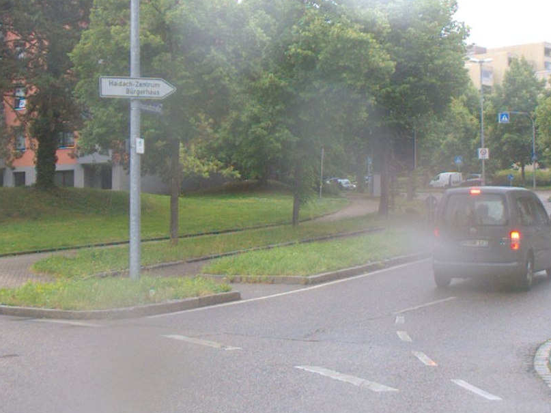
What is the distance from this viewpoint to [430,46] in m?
47.5

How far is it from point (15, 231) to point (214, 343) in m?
27.1

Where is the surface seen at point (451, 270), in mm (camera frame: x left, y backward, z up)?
(-3162, -20154, -1094)

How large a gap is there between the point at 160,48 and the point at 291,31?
677 cm

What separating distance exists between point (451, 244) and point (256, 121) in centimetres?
1877

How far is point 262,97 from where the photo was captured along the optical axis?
1572 inches

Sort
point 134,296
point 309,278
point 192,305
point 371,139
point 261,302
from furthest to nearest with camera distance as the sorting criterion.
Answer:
point 371,139, point 309,278, point 261,302, point 192,305, point 134,296

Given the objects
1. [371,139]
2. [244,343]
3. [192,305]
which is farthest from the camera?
[371,139]

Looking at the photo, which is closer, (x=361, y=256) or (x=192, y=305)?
(x=192, y=305)

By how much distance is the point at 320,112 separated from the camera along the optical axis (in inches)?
1644

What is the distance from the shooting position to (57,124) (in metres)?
48.1

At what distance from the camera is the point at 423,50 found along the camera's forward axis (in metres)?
47.0

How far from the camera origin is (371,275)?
23.2 metres

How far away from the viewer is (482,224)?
20.0m

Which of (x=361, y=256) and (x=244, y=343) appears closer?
(x=244, y=343)

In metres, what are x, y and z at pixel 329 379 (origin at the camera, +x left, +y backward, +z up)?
(-0.48, -9.95, -1.47)

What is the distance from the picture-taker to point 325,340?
43.7 feet

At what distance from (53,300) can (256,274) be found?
687 centimetres

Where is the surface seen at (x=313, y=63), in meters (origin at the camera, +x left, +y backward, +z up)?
(-1.33, -38.34, 4.71)

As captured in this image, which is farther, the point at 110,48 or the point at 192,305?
the point at 110,48

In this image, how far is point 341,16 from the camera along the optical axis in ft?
129

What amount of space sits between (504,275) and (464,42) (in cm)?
3117

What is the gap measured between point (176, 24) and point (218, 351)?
18778mm
